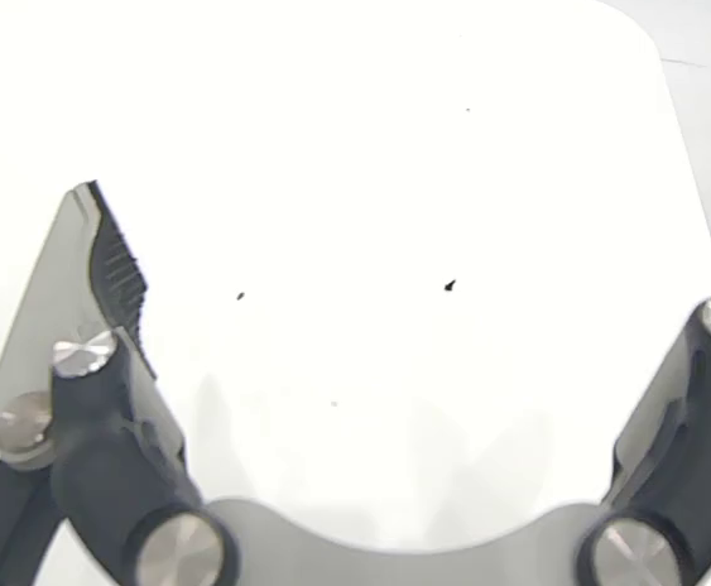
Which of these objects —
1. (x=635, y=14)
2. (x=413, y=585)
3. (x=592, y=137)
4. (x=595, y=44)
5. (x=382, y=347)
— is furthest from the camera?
(x=635, y=14)

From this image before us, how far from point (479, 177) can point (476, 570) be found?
267mm

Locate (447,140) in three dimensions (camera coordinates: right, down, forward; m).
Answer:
(0.045, -0.080, 0.319)

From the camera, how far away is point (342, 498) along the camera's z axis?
0.244 m

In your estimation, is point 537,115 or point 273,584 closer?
point 273,584

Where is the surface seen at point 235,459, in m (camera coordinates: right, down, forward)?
(-0.046, 0.060, 0.247)

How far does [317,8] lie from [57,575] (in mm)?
302

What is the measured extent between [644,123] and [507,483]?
0.730ft

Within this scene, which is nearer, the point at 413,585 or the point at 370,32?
the point at 413,585

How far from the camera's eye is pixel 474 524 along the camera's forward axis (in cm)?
24.2

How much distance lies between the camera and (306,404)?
257 millimetres

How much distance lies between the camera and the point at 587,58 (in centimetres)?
35.6

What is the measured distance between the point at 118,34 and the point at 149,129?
0.074 meters

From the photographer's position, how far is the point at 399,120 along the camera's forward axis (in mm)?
323

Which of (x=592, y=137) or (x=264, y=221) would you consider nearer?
(x=264, y=221)

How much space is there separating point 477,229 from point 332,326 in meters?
0.086

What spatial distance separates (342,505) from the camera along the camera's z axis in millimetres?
243

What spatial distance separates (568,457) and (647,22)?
55.72 inches

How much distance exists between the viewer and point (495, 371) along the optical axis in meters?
0.267

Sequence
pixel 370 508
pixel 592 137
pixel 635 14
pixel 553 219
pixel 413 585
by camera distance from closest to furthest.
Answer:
1. pixel 413 585
2. pixel 370 508
3. pixel 553 219
4. pixel 592 137
5. pixel 635 14

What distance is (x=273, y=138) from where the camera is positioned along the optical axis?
311mm

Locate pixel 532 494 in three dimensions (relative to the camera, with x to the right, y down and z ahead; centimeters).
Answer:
(6.6, 7.8, 24.8)

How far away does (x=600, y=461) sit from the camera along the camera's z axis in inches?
9.96
